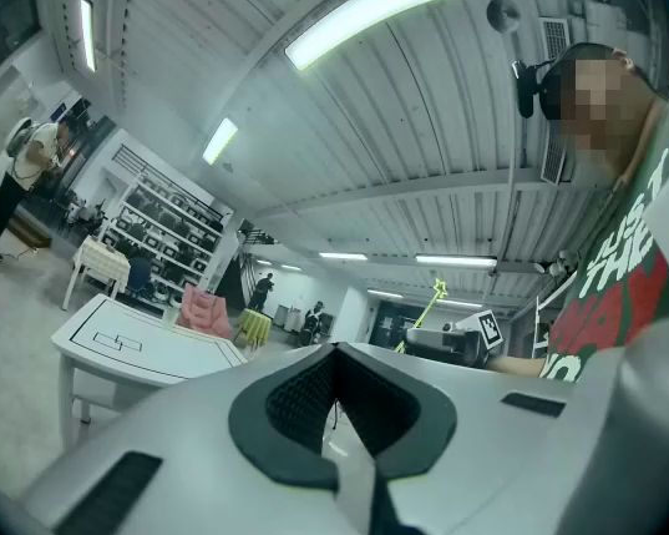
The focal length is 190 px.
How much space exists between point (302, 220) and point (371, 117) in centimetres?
274.4

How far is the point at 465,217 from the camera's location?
2230 millimetres

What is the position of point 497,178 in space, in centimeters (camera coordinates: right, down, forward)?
(161.1, -84.4, 139.9)

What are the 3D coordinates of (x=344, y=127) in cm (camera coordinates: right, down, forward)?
(10.8, -143.4, 165.2)

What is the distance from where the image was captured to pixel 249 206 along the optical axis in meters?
4.19

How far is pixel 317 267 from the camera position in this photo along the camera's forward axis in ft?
18.83

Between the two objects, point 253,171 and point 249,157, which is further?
point 253,171

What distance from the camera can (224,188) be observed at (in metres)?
3.66

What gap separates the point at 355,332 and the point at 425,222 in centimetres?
390.2

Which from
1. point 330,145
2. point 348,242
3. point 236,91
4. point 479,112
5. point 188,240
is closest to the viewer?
point 479,112

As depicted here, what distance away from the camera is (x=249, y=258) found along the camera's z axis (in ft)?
20.78

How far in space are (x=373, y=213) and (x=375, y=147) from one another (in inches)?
49.39

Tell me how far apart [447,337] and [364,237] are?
3631 millimetres

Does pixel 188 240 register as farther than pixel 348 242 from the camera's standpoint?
No

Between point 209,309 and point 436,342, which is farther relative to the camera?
point 209,309

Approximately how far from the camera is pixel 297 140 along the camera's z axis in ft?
6.48

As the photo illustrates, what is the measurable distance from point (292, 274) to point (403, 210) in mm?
4243

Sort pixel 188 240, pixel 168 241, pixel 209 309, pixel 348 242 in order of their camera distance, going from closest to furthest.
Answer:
pixel 209 309 → pixel 168 241 → pixel 188 240 → pixel 348 242

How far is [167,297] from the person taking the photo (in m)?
2.79

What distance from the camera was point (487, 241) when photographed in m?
2.46

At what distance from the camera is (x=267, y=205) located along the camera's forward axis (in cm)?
385.7

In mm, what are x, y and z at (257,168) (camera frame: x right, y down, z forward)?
(-1270, -1611, 2724)

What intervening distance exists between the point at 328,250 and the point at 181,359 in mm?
4551
